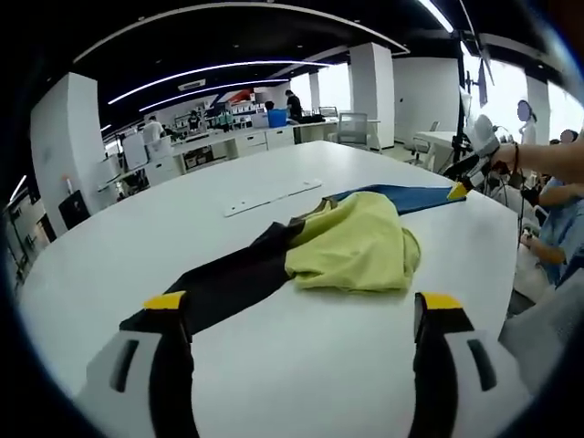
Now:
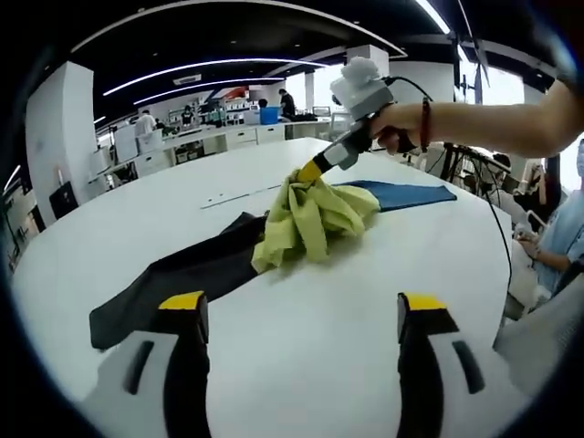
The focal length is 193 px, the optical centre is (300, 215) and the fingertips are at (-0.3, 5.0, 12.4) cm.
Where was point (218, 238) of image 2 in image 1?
[251, 248]
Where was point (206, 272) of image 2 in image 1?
[238, 280]
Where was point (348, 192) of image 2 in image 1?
[366, 199]
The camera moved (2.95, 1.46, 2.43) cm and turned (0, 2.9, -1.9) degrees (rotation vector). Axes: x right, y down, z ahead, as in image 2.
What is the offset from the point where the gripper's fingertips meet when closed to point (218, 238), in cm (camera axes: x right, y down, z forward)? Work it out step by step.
Match in image 1: (251, 248)
Lens distortion: too large to triangulate
Depth by eye ≈ 27.0 cm
Right of the camera ≈ -12.3 cm
Down from the camera ≈ 3.5 cm
From the fingertips = (right, down, depth) − fingertips = (-12.3, 3.5, 27.0) − (-0.3, 5.0, 12.4) = (-12.0, -1.5, 14.6) cm
If I closed now, would that point be between the fingertips? no
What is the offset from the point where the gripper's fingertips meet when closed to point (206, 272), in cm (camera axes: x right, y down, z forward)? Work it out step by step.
Match in image 1: (238, 280)
Lens distortion: too large to triangulate
Depth by eye ≈ 25.0 cm
Right of the camera ≈ -13.8 cm
Down from the camera ≈ 8.4 cm
From the fingertips = (right, down, depth) − fingertips = (-13.8, 8.4, 25.0) − (-0.3, 5.0, 12.4) = (-13.5, 3.4, 12.6) cm
If I closed now, would that point be between the fingertips? no
